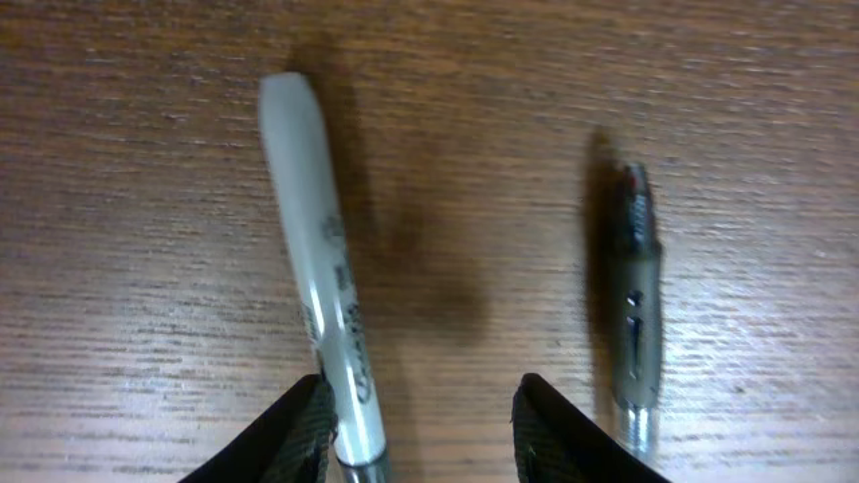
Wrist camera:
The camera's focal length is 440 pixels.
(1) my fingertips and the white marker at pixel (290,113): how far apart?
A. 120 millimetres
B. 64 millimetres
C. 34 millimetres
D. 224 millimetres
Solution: B.
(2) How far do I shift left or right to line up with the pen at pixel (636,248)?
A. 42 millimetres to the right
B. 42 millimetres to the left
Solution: A.
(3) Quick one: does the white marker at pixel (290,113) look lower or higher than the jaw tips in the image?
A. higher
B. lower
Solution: A.
